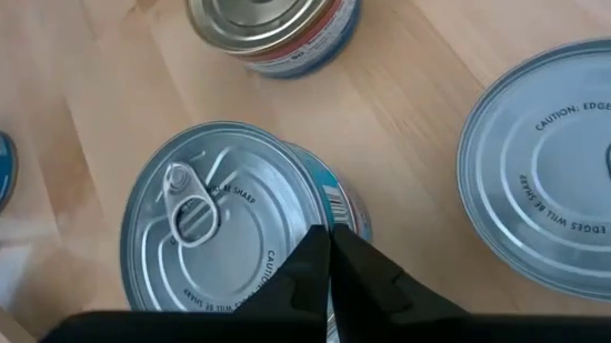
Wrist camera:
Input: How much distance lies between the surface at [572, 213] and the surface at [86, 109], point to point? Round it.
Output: Just about 30 centimetres.
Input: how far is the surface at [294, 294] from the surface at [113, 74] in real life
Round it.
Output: 26 centimetres
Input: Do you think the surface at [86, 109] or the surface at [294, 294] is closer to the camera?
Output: The surface at [294, 294] is closest.
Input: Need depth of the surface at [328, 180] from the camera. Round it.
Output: Roughly 12 centimetres.
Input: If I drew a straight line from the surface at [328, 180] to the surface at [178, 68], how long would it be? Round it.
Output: Approximately 16 centimetres.
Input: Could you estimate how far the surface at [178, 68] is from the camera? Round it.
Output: It's roughly 24 centimetres from the lens.
